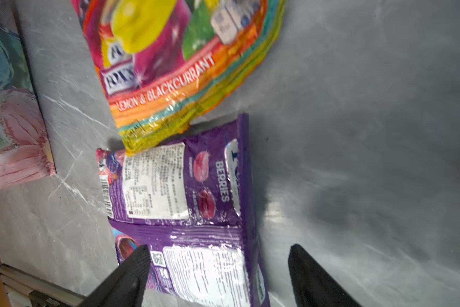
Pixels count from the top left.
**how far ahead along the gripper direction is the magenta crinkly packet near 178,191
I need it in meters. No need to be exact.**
0.03 m

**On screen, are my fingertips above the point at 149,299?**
yes

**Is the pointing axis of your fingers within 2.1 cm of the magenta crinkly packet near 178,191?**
no

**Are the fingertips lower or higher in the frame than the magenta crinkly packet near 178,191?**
lower

